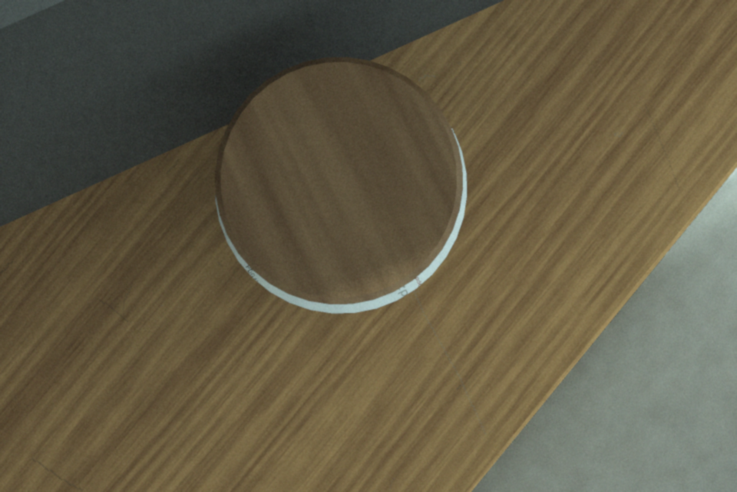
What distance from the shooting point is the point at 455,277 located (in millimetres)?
359

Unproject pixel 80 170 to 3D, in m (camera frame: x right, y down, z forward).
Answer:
(-0.108, -0.028, 0.329)

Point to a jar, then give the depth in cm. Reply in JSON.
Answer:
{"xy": [340, 185], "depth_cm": 25.1}

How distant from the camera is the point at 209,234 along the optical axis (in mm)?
360

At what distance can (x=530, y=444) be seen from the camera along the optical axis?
92.9cm

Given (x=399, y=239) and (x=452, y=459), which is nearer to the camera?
(x=399, y=239)

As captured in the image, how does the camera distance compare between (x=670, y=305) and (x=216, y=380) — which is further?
(x=670, y=305)

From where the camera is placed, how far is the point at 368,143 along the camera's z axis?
251mm

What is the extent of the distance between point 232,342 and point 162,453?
0.053 meters

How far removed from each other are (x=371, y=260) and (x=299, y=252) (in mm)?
20

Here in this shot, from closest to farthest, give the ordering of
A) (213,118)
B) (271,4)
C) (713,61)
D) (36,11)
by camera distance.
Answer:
1. (36,11)
2. (271,4)
3. (213,118)
4. (713,61)

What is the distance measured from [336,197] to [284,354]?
0.124 m

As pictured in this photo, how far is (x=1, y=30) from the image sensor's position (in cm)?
19.1

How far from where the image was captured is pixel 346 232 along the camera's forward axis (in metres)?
0.250

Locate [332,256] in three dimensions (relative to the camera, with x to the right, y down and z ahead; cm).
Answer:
(-1.0, 0.3, 25.0)

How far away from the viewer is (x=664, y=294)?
2.960ft

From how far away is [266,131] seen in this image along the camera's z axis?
25.2cm

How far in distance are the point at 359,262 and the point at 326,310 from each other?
0.026 meters
